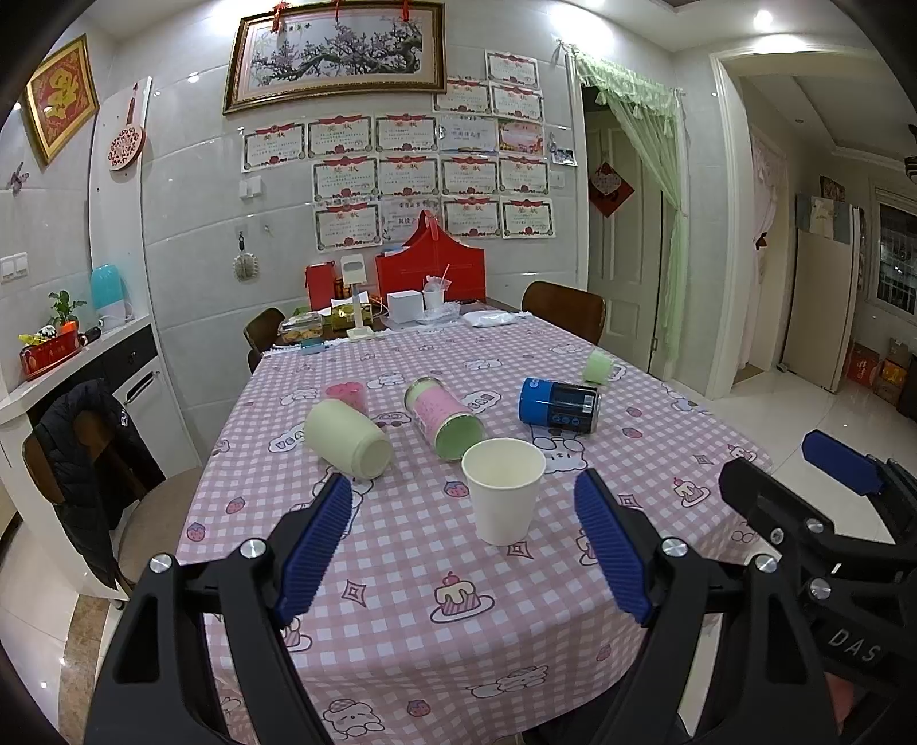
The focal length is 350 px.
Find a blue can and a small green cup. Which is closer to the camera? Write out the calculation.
Blue can: at (559, 403), depth: about 46.7 cm
Small green cup: at (597, 367), depth: about 60.1 cm
Compare the depths: 46.7 < 60.1
Closer: blue can
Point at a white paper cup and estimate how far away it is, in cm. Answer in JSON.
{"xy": [504, 490], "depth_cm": 27.0}
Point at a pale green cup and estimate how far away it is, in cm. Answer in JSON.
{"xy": [347, 438], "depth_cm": 38.5}
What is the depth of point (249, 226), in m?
1.14
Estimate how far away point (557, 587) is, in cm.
26.1
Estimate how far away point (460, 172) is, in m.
1.34
